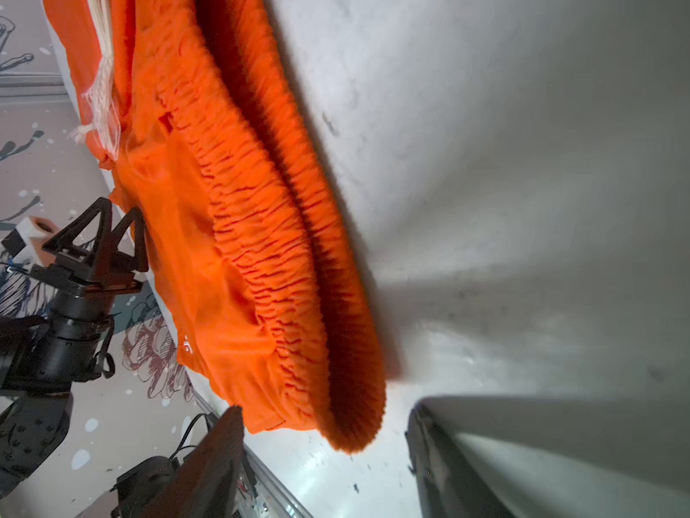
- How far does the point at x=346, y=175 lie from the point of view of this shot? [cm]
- 8.2 centimetres
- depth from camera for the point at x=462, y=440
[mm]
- 87 millimetres
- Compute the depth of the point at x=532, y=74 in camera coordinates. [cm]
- 4.7 centimetres
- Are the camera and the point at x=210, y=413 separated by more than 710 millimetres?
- no
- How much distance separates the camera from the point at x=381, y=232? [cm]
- 8.1 centimetres
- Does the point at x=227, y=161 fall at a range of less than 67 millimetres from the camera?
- no
